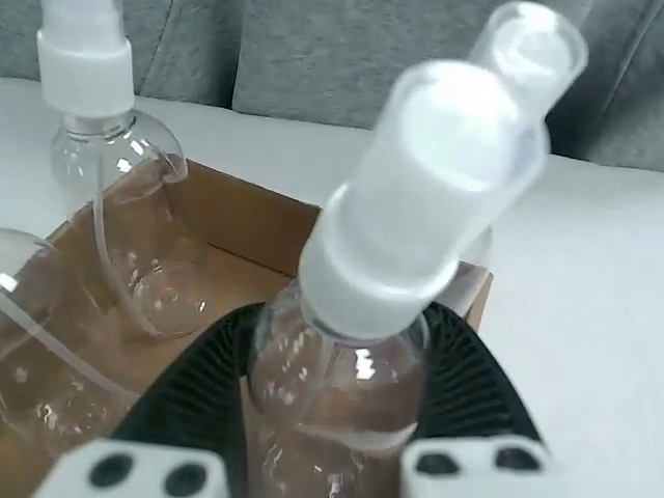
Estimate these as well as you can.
Along the optical axis, point (250,160) is offset behind point (85,51) by 0.18 m.
The Euclidean distance from point (571,157) to point (143,478) measures 0.31 m.
Point (143,478) is at a depth of 0.07 m.
When point (10,400) and point (571,157) are compared by distance to the camera, the closer is point (10,400).
The distance between the lens and point (306,64) is 0.26 m.
The 3D distance between point (306,64) and point (48,364) comes to 0.19 m.
The camera sees point (48,364) at a depth of 0.18 m.
